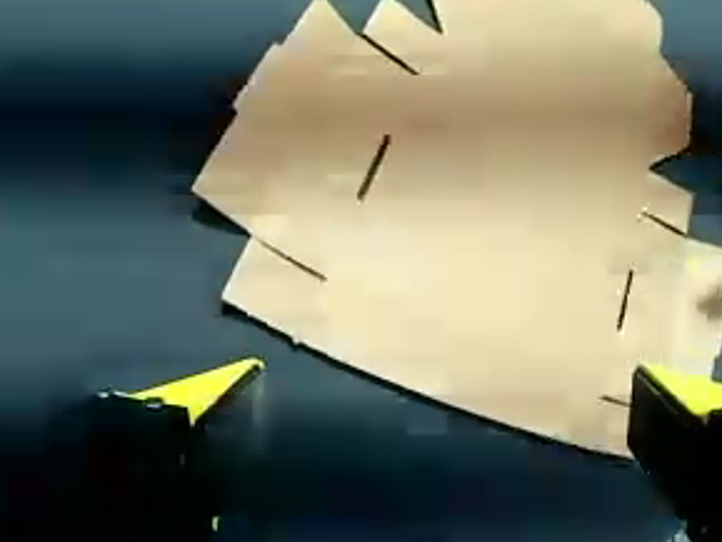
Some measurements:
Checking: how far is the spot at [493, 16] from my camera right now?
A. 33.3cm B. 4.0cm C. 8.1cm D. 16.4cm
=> A
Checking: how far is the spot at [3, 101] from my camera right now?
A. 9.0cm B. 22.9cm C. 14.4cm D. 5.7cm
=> B
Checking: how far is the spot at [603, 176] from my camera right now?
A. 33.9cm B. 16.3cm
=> A
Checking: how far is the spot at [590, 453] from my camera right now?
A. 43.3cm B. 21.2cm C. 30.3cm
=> C
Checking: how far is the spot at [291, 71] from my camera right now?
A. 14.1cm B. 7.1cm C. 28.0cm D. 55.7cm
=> C
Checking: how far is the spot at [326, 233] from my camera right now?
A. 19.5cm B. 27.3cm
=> B
